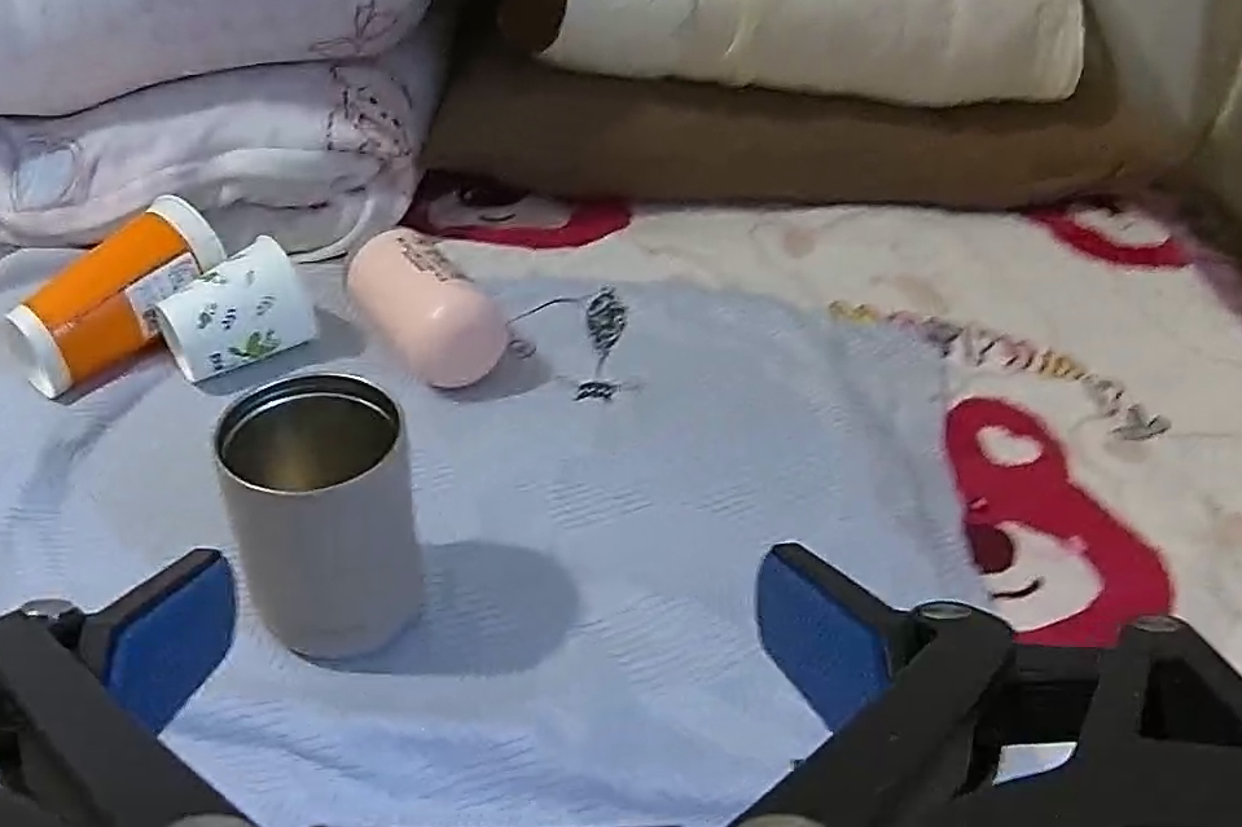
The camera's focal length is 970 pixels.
- If you widened the canvas to add room next to the taupe cup near 311,453 on the side away from the orange cup near 88,319, which edge would you extend, right or left?
a. left b. right
- b
- When adding a border on one side to centre the taupe cup near 311,453, which side gets the border, right or left?
a. right b. left
- b
- Would rotating the camera to the left push the white leaf-print cup near 246,313 further from the centre of view?
a. yes b. no
- b
